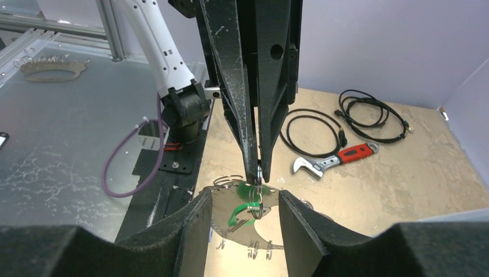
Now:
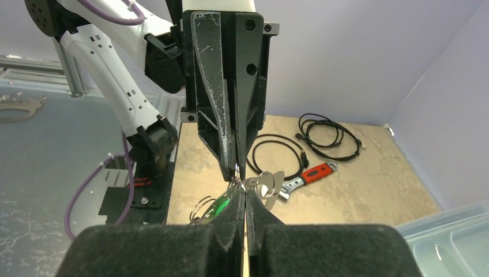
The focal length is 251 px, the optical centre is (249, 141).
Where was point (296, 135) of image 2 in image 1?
[335, 112]
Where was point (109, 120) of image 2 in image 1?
[146, 85]
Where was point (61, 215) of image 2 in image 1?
[99, 171]
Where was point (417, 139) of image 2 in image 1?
[477, 126]
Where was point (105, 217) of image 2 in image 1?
[138, 177]
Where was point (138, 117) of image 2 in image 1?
[171, 78]
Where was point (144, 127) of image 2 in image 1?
[176, 89]
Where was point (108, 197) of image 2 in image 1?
[141, 159]
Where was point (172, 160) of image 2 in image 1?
[204, 128]
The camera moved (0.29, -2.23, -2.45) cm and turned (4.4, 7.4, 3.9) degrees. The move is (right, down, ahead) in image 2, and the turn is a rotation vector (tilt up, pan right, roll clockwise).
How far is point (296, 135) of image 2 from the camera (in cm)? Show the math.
Match in image 1: (335, 112)
Lens distortion: small
With the camera's turn undone = (335, 112) rotated by (-4.4, -7.4, -3.9) degrees = (298, 128)
Parallax in y = 128 - 135 = -7 px, too small to triangulate
Depth by eye ≈ 76.7 cm
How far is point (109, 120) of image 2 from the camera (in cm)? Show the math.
Match in image 1: (146, 85)
Lens distortion: small
With the camera's turn undone = (146, 85) rotated by (-4.4, -7.4, -3.9) degrees = (104, 111)
Parallax in y = 111 - 120 = -9 px, too small to triangulate
Depth by eye ≈ 66.4 cm
